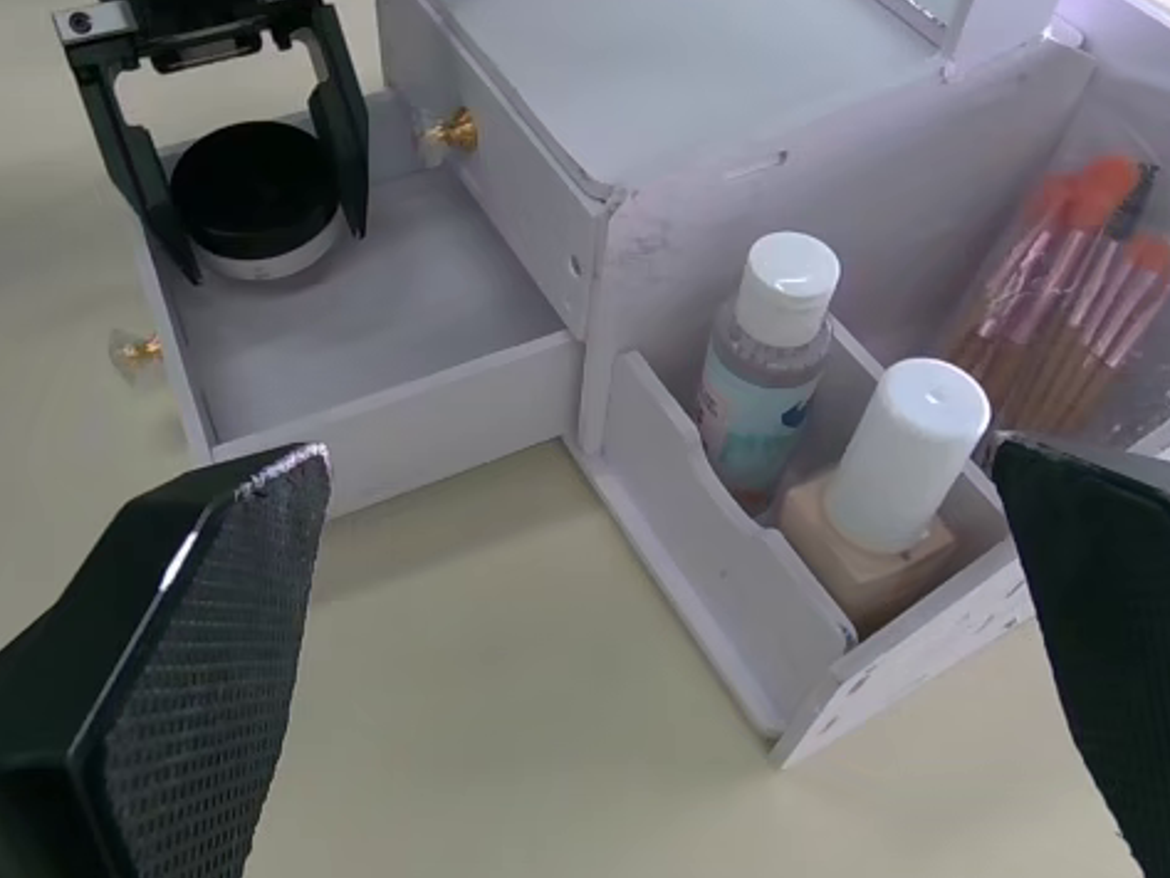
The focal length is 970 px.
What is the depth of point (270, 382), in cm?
33.6
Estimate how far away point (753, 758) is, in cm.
27.4
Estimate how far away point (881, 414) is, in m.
0.217
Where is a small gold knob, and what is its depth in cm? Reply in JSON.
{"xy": [456, 132], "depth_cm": 29.5}
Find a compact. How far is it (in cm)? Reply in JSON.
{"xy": [253, 186], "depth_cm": 33.2}
